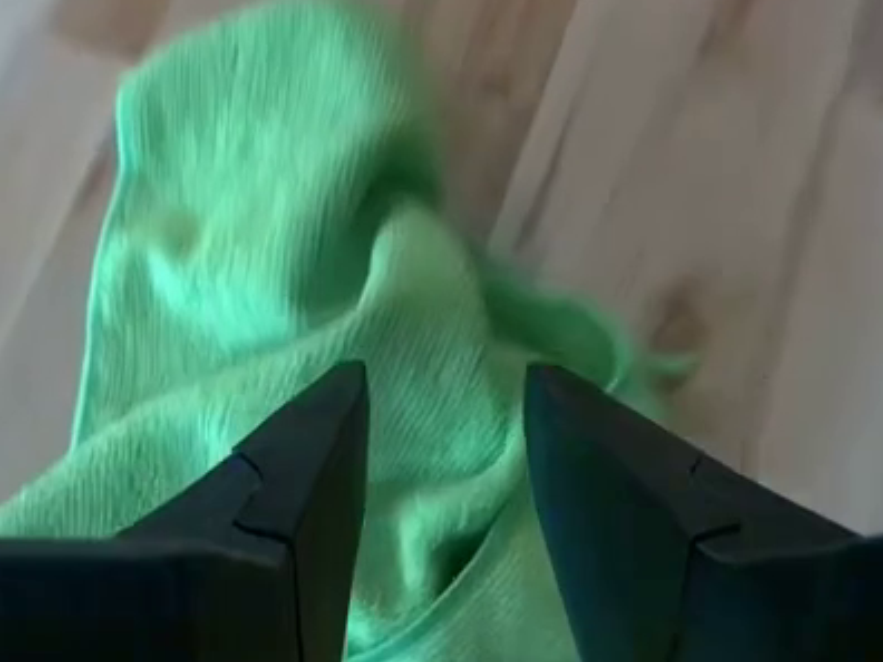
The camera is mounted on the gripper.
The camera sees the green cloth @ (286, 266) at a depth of 7.6 inches.
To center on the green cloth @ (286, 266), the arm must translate left.
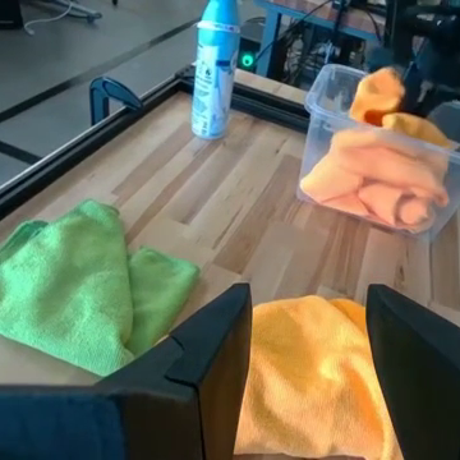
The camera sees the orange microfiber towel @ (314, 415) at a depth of 12.8 inches.
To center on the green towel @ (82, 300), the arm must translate left.
